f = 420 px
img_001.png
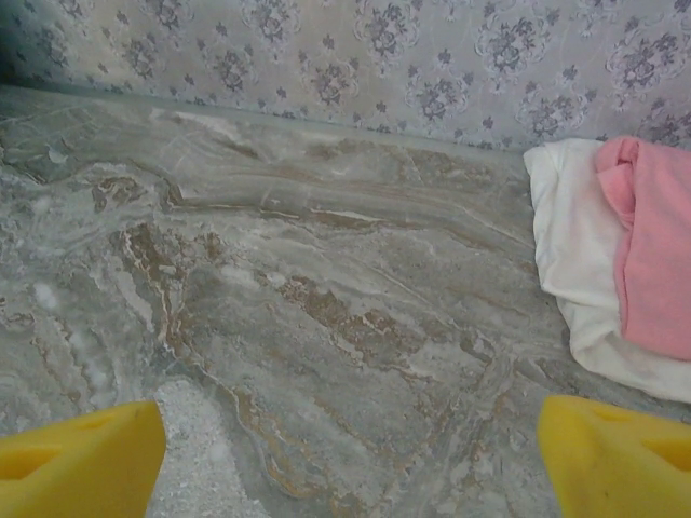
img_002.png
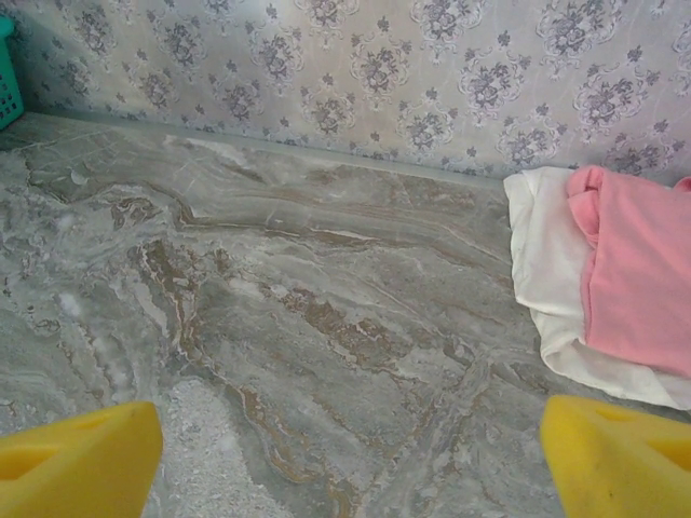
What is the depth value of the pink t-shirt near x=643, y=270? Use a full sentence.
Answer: The distance between the camera and the pink t-shirt near x=643, y=270 comes out to 37 cm.
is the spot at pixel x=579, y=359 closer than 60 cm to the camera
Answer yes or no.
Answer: Yes
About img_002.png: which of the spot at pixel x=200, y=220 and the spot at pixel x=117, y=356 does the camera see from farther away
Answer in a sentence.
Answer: Of the pair the spot at pixel x=200, y=220 and the spot at pixel x=117, y=356, the one farther out is the spot at pixel x=200, y=220.
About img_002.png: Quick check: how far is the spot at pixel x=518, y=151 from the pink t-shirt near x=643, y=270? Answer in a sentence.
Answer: The spot at pixel x=518, y=151 and the pink t-shirt near x=643, y=270 sit about 19 cm from each other.
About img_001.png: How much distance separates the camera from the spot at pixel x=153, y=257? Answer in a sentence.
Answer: From where the picture was taken, the spot at pixel x=153, y=257 is about 36 cm away.
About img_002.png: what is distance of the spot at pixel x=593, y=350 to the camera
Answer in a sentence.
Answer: Along the camera's viewing axis, the spot at pixel x=593, y=350 is 34 cm out.
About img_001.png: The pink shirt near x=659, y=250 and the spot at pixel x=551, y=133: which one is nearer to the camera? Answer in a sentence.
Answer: Between the pink shirt near x=659, y=250 and the spot at pixel x=551, y=133, the one more in the foreground is the pink shirt near x=659, y=250.
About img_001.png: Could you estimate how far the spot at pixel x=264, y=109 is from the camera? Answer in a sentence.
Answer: The spot at pixel x=264, y=109 has a depth from the camera of 50 cm.
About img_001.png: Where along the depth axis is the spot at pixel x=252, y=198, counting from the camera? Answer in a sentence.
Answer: The distance from the camera to the spot at pixel x=252, y=198 is 40 cm.
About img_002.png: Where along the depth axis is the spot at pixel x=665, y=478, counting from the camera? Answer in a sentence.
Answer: In camera coordinates, the spot at pixel x=665, y=478 has a depth of 6 cm.
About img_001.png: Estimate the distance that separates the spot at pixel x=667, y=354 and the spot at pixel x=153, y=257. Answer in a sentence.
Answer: The direct distance between the spot at pixel x=667, y=354 and the spot at pixel x=153, y=257 works out to 40 cm.
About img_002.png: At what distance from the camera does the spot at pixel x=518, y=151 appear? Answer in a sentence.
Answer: The spot at pixel x=518, y=151 appears at a camera distance of 48 cm.
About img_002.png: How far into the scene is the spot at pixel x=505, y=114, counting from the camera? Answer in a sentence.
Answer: The spot at pixel x=505, y=114 has a depth from the camera of 45 cm.
